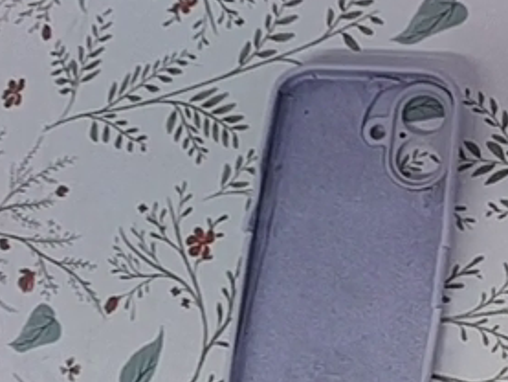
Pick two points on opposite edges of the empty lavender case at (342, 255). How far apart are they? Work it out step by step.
True span ≈ 7.6 cm
Edge pixels: (249, 242), (447, 270)
Span in pixels = √((447 − 249)² + (270 − 242)²) = 200 px
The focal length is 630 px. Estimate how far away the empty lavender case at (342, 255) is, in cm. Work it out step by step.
Distance from the camera = focal length × true span ÷ span in pixels = 630 × 7.6 ÷ 200 = 23.9 cm
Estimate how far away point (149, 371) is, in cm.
24.4
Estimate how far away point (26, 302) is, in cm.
27.1
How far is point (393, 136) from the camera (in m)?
0.236
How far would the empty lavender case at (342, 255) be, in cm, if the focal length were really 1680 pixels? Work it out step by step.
Distance from the camera = focal length × true span ÷ span in pixels = 1680 × 7.6 ÷ 200 = 63.8 cm
